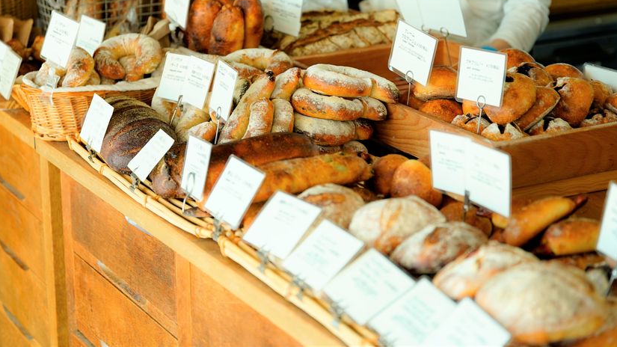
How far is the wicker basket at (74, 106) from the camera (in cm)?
211.1
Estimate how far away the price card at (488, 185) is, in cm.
134.6
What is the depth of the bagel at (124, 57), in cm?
222.2
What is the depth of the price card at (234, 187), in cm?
147.3
